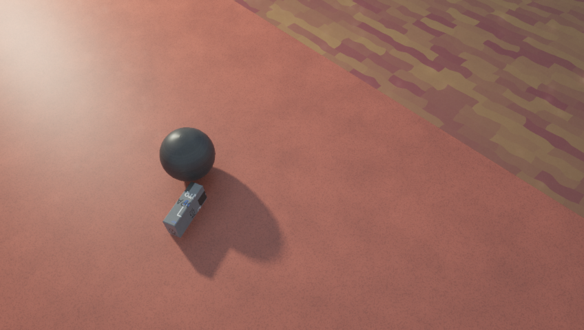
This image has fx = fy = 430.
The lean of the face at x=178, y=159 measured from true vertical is 40 degrees.
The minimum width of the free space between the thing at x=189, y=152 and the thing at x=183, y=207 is 0.4 cm.
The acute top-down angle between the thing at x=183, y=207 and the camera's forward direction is 27 degrees.
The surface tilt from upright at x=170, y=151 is 52 degrees.
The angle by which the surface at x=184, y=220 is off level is 90 degrees.
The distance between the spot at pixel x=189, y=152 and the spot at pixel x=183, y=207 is 6.3 cm.
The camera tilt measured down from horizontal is 53 degrees.
